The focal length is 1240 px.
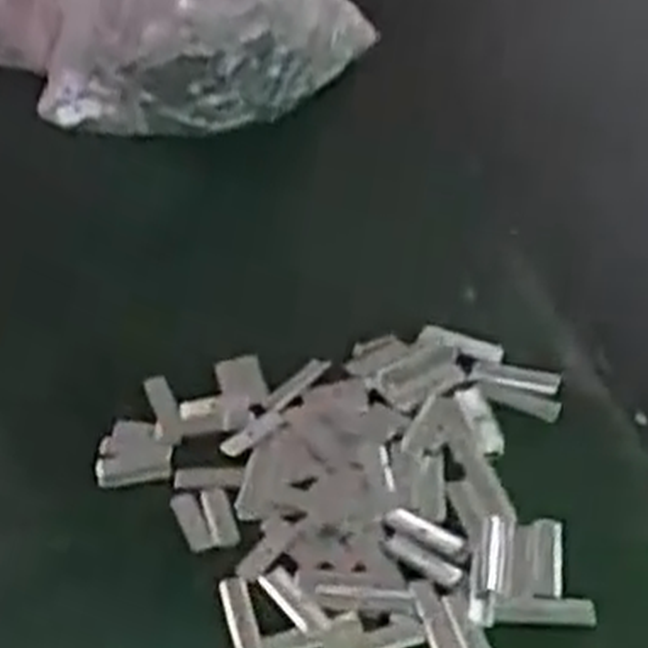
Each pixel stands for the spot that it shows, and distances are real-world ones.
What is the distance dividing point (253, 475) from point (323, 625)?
67 millimetres

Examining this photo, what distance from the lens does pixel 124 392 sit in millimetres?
447

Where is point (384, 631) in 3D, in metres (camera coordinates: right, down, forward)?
(0.018, 0.092, 0.370)

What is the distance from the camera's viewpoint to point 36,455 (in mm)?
428

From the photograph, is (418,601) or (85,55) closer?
(418,601)

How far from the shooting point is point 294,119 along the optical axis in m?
0.576

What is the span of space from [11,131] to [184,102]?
0.426 feet

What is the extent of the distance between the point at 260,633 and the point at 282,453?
77mm

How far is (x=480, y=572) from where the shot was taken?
388 mm

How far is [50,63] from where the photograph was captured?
0.563m

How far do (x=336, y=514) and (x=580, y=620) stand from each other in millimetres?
81

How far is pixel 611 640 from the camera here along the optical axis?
373mm

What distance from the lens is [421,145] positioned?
53.8cm

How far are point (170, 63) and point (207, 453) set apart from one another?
165 millimetres

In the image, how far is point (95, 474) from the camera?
415 millimetres

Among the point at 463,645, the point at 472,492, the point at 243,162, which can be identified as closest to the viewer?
the point at 463,645

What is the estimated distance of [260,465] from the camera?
42.6 cm

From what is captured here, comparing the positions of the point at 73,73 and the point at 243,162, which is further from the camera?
the point at 243,162

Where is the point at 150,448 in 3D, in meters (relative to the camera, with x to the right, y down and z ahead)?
(-0.060, 0.043, 0.421)

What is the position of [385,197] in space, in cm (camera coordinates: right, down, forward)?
(2.8, -5.8, 58.3)

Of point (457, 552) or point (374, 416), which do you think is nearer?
point (457, 552)

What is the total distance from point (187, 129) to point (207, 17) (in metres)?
0.066

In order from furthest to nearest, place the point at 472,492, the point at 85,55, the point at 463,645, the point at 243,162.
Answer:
1. the point at 243,162
2. the point at 85,55
3. the point at 472,492
4. the point at 463,645
